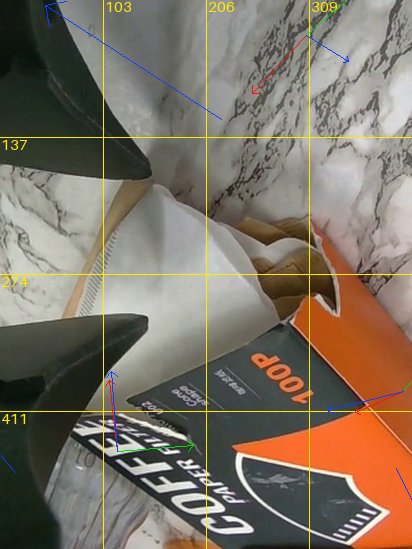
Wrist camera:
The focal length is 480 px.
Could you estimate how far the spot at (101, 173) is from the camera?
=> 0.136 metres
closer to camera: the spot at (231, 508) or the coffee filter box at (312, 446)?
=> The coffee filter box at (312, 446)
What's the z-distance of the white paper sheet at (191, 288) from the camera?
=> 0.154 metres
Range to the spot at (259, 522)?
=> 0.221 metres
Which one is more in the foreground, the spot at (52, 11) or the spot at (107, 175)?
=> The spot at (52, 11)
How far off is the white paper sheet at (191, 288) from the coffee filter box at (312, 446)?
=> 0.069 metres
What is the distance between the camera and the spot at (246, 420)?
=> 0.162 metres
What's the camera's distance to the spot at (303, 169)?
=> 0.158 metres
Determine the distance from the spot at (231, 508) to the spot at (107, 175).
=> 0.162 metres
